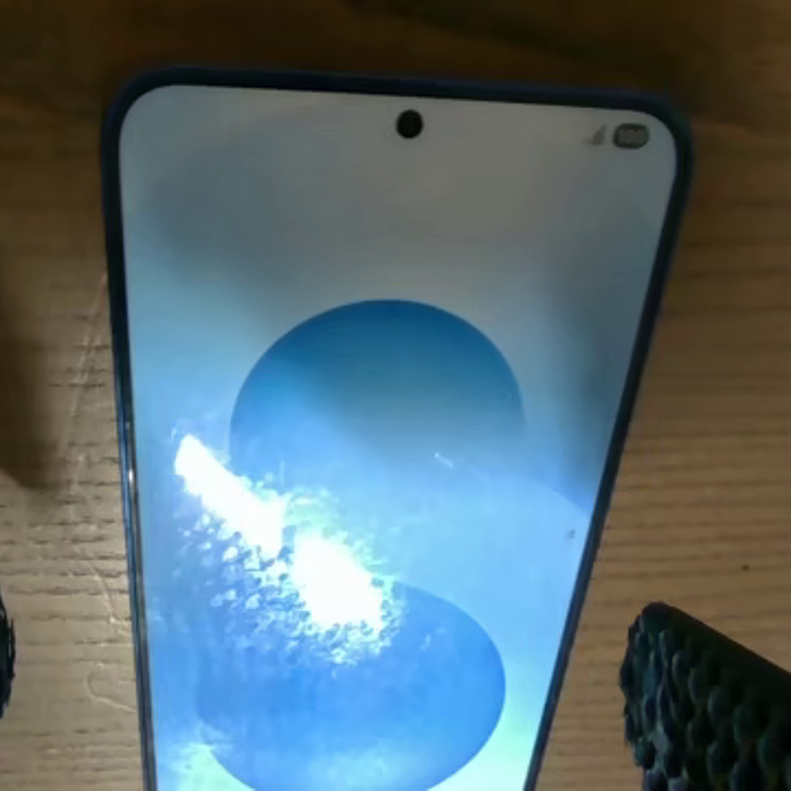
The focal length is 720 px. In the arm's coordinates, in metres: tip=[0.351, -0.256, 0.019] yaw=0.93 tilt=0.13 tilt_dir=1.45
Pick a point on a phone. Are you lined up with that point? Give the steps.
Phone: at (376, 440)
Going straight down, the gripper lands at: (296, 558)
Gap right in the picture ≈ 0.012 m
Gap up in the picture ≈ 0.020 m
Picture right, in the arm's axes = (cos(yaw), sin(yaw)) = (cos(0.93), sin(0.93)) = (0.598, 0.802)
Picture up, in the arm's axes = (-sin(yaw), cos(yaw)) = (-0.802, 0.598)
Move = gap right × picture right + gap up × picture up = 0.012 × (0.598, 0.802) + 0.020 × (-0.802, 0.598) = (-0.009, 0.022) m
Target = tip + move = (0.351, -0.256) + (-0.009, 0.022) = (0.342, -0.234) m
Distance to move = √((-0.009)² + 0.022²) = 0.024 m
Lined up (within 0.02 m)? 0.024 ≥ 0.02, so no
